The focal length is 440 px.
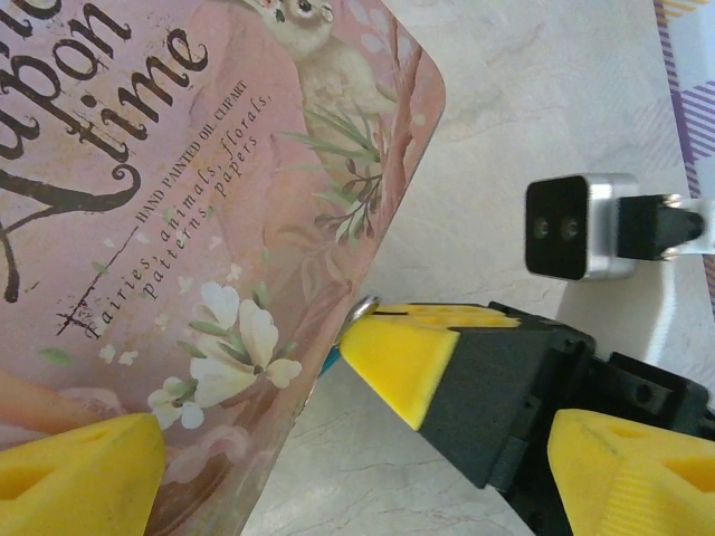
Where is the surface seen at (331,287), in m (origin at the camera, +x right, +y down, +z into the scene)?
(-0.006, 0.005, 0.123)

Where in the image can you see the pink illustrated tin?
[169,222]

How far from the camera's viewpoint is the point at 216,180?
0.355 ft

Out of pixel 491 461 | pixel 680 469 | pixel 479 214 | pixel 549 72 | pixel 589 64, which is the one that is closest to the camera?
pixel 680 469

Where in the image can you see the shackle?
[364,305]

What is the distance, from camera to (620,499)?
0.07m

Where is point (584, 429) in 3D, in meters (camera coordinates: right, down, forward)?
(0.043, 0.030, 0.081)

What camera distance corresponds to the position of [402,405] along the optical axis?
0.14 m

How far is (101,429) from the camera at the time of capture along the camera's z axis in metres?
0.08

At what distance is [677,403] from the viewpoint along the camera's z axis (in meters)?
0.13

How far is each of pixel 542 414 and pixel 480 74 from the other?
24.3cm

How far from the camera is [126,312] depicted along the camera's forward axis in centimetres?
9.5

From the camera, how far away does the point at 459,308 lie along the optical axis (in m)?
0.19

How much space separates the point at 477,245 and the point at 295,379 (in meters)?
0.20

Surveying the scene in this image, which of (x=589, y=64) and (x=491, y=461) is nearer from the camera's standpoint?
(x=491, y=461)

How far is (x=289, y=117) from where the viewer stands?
4.78 inches

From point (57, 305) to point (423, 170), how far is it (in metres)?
0.22

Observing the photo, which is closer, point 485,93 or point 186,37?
point 186,37

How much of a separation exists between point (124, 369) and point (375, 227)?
0.08 meters
